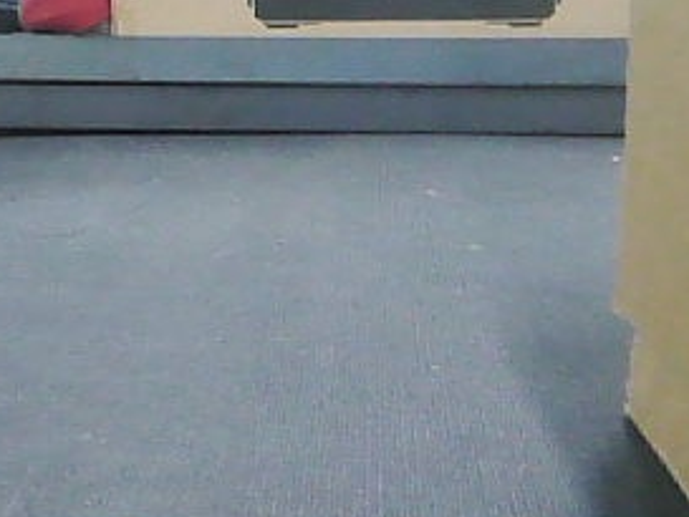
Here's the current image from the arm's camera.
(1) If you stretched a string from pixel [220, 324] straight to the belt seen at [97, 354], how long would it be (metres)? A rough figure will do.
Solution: Somewhere around 0.07 metres.
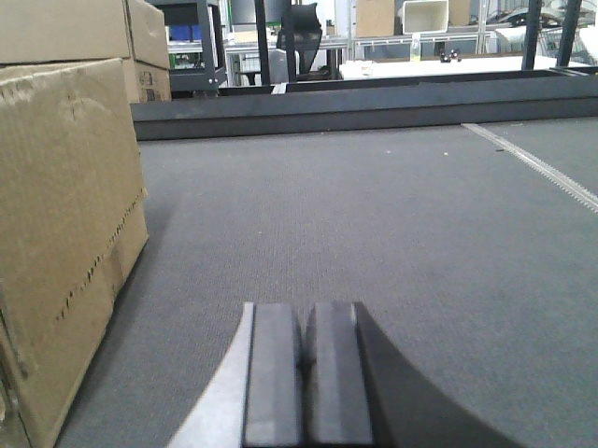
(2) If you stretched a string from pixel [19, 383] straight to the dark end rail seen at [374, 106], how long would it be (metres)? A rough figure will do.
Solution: Somewhere around 0.81 metres.
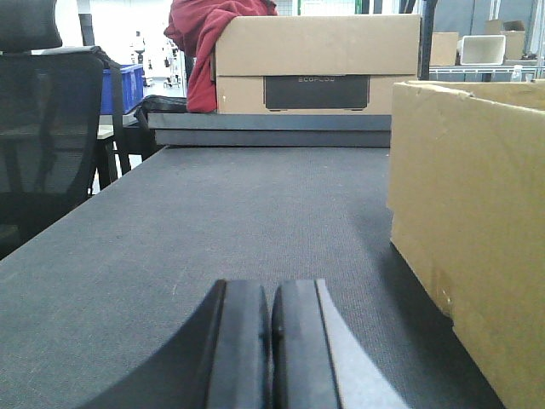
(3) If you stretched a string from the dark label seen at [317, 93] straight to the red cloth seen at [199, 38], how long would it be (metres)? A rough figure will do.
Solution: Somewhere around 0.29 metres.
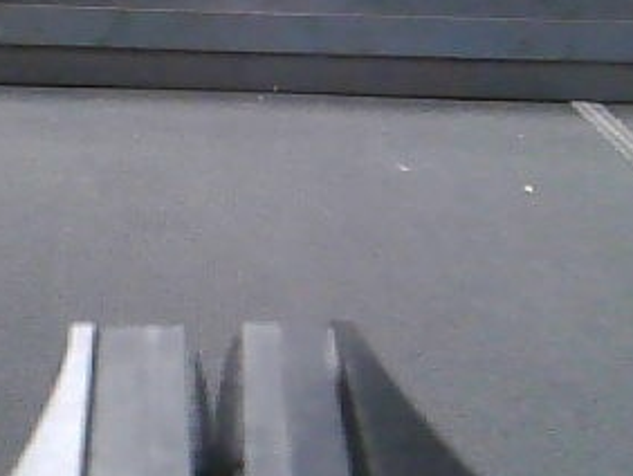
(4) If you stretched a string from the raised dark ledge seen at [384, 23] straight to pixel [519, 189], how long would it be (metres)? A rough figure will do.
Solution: Somewhere around 0.23 metres.
